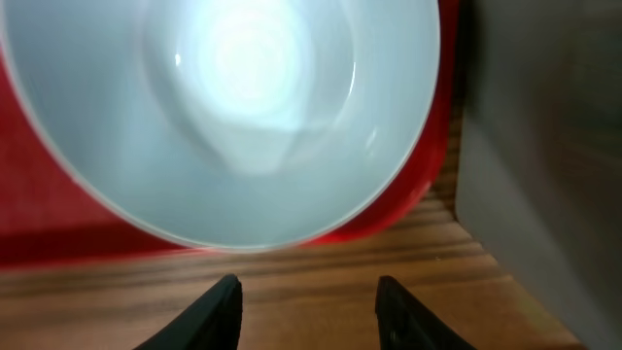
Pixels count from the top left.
Depth reading at the blue bowl at (233,116)?
roughly 0.141 metres

Depth reading at point (258,293)?
roughly 0.188 metres

Depth reading at point (206,221)?
roughly 0.120 metres

